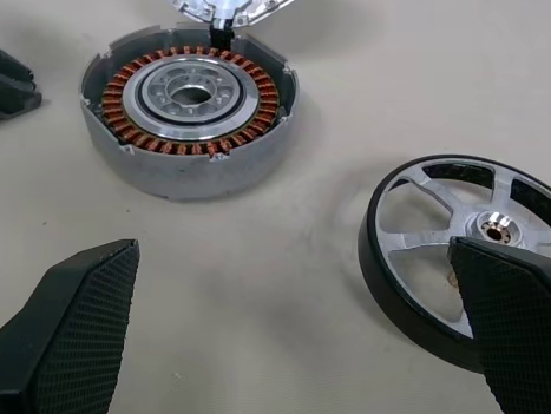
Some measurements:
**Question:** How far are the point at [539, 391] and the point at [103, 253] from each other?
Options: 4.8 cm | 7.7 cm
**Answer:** 7.7 cm

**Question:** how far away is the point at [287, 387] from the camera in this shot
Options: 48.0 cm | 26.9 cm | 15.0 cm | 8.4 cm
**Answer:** 15.0 cm

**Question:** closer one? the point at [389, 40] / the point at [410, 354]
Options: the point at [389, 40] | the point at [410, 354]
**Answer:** the point at [410, 354]

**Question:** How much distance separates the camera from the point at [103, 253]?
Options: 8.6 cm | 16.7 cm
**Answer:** 8.6 cm

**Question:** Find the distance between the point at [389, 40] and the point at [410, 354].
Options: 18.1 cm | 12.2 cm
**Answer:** 18.1 cm

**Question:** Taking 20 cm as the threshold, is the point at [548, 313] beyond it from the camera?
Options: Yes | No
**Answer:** No

